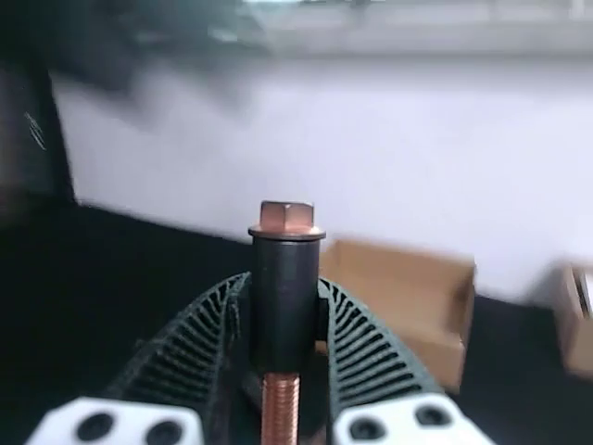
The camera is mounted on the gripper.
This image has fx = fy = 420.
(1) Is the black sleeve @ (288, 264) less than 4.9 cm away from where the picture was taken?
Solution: no
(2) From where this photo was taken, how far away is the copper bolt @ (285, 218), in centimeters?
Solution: roughly 11.3 cm
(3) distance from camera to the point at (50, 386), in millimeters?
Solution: roughly 319 mm
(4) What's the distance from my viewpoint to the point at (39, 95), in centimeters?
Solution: roughly 65.3 cm
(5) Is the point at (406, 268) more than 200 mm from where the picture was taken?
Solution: yes
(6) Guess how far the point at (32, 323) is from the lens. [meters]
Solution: roughly 0.395 m
